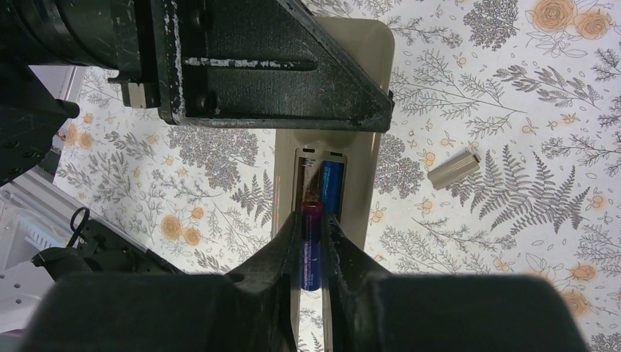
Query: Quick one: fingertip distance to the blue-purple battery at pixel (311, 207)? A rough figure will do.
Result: 1 cm
